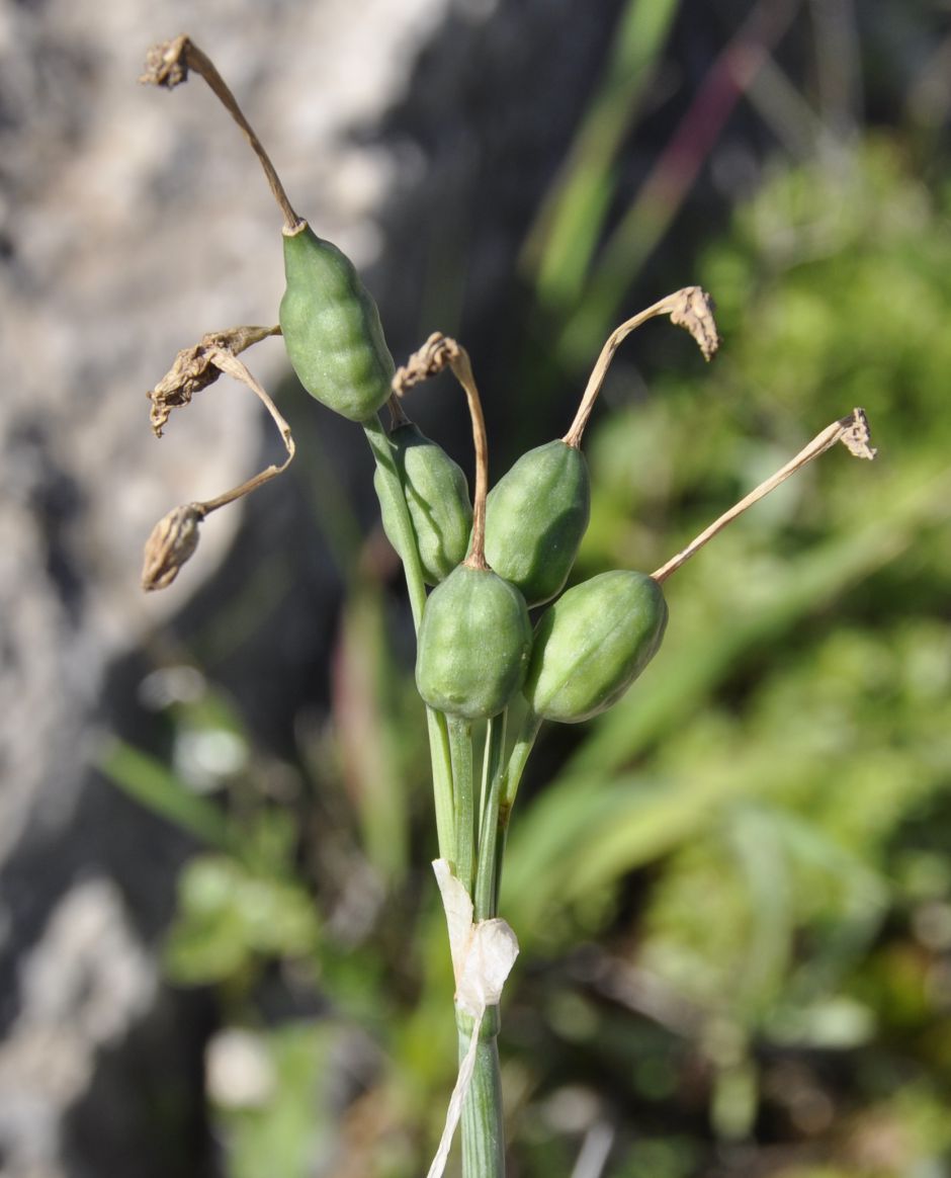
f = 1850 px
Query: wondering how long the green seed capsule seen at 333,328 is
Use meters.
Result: Maybe 0.015 m.
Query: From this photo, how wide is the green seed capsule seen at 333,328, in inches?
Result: That'd be about 0.3 in.
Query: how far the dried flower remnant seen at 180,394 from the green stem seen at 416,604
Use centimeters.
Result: I get 2.5 cm.
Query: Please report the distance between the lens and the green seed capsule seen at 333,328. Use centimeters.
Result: Approximately 13.9 cm.
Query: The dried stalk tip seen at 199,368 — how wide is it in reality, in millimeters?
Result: Maybe 4 mm.
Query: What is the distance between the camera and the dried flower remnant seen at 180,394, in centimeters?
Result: It's roughly 14.8 cm from the lens.
